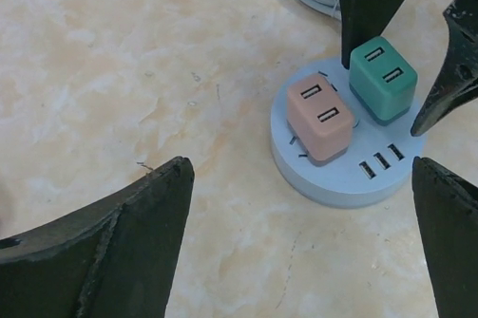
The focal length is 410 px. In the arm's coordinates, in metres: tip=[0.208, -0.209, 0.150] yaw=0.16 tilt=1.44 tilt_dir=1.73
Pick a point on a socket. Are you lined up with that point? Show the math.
Socket: pixel (329, 193)
Spot straight below the gripper: (301, 258)
Error right in the picture ≈ 0.018 m
Error up in the picture ≈ 0.035 m
Picture right, in the arm's axes = (cos(yaw), sin(yaw)) = (cos(0.16), sin(0.16)) = (0.987, 0.159)
Picture up, in the arm's axes = (-sin(yaw), cos(yaw)) = (-0.159, 0.987)
Move = error right · picture right + error up · picture up = 0.018 · (0.987, 0.159) + 0.035 · (-0.159, 0.987) = (0.012, 0.037) m
Target = tip + move = (0.208, -0.209) + (0.012, 0.037) = (0.220, -0.172) m
Length of the move = √(0.012² + 0.037²) = 0.039 m
Lined up (within 0.02 m)? 0.039 ≥ 0.02, so no
